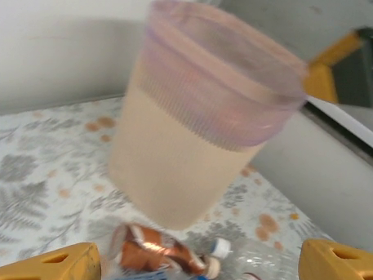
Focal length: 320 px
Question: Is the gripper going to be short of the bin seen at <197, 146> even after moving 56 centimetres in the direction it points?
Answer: no

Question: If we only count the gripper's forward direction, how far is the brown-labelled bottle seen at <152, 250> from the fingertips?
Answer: 25.4 centimetres forward.

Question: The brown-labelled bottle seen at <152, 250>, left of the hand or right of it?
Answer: From what I can see, left.

